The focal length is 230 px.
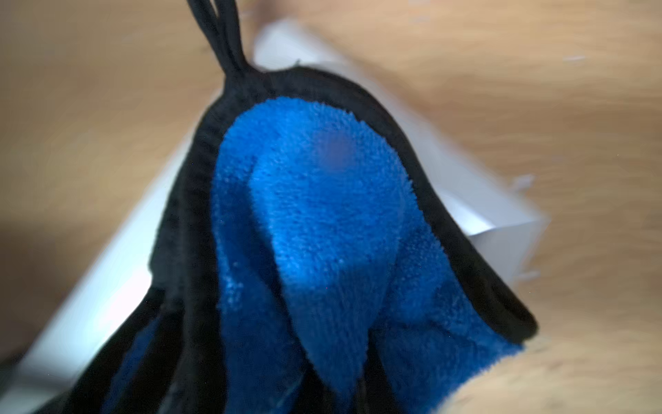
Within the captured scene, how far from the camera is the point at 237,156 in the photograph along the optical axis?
74mm

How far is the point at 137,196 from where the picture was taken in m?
0.109

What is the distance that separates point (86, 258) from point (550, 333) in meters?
0.225

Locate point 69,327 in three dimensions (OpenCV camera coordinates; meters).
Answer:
(-0.113, 0.049, 0.100)

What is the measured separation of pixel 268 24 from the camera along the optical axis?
118mm

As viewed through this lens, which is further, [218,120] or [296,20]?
[296,20]

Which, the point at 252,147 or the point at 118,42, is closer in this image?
the point at 252,147

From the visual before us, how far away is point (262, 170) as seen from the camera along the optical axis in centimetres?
7.3

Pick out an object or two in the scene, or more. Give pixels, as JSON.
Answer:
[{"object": "bright blue cloth", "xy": [323, 214]}]

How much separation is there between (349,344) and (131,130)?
13.2 cm

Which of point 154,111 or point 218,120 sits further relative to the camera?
point 154,111

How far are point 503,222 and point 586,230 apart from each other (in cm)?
4.6

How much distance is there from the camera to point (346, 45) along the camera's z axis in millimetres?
121

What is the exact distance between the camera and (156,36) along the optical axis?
4.55 inches

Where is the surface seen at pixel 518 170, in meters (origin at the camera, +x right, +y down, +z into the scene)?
(0.099, -0.017, 0.122)

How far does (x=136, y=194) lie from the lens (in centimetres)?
10.9

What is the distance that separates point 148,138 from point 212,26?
5.7cm

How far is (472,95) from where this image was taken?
0.407 ft
